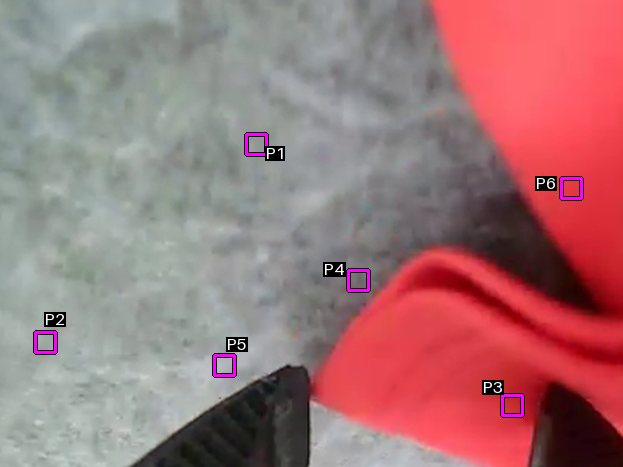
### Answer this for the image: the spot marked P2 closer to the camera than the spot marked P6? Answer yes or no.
no

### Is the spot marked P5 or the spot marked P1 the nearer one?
spot marked P1

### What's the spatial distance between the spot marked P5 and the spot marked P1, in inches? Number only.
1.9

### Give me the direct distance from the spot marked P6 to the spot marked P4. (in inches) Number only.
1.4

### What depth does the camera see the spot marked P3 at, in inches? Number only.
4.4

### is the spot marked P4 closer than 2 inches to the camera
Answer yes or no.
no

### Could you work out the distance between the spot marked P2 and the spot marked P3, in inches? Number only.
3.2

